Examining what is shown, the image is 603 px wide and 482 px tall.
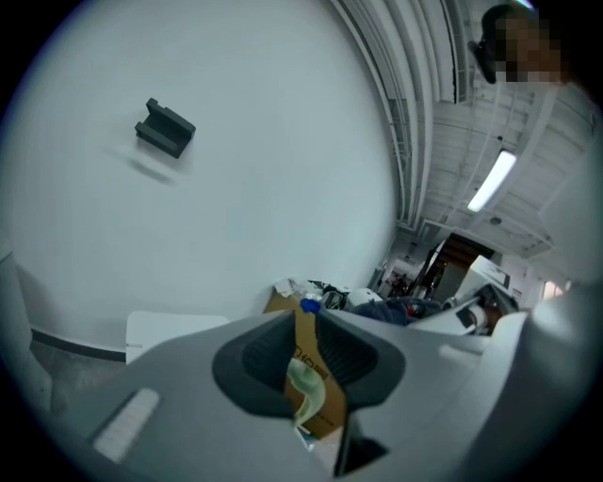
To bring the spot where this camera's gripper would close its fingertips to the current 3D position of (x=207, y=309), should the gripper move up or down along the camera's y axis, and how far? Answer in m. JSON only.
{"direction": "down", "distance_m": 0.287}

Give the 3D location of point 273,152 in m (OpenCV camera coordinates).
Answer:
(-0.134, -0.401, 0.575)

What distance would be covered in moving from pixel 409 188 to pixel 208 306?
2.995 meters

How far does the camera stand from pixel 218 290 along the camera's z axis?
1.989 feet

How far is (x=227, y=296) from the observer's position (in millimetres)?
655

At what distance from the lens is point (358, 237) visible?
160.8cm

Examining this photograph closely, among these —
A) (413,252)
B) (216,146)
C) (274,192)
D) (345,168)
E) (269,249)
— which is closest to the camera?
(216,146)

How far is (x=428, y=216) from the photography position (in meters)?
2.665

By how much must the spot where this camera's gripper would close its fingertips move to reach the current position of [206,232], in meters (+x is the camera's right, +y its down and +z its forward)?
(-0.389, -0.088, 0.388)

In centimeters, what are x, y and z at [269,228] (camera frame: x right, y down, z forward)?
(-17.0, -6.4, 70.9)

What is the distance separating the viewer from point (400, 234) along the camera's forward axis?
13.147 ft

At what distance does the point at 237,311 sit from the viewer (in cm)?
73.0

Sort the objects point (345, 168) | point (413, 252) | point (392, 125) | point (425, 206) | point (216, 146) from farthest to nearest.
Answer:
point (413, 252), point (425, 206), point (392, 125), point (345, 168), point (216, 146)

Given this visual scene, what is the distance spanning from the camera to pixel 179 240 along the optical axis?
0.431 metres

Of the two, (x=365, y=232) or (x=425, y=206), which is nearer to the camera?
(x=365, y=232)

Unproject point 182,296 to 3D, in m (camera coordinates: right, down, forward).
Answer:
(-0.523, 0.239, 0.483)

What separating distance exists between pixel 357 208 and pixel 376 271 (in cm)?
257.2

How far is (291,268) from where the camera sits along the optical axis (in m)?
0.941

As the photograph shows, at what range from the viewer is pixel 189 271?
48.8 cm

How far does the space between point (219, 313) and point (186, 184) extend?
0.640 m

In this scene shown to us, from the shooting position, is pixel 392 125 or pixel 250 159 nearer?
pixel 250 159

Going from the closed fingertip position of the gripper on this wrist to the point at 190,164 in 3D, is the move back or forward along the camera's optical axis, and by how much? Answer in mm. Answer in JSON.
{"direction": "forward", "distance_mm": 267}

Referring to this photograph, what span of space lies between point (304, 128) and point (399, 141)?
165.8 centimetres

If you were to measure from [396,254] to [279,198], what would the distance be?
486.1 cm

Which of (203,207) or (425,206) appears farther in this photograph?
(425,206)

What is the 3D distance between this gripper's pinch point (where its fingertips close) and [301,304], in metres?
0.705

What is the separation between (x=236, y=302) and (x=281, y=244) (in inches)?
16.24
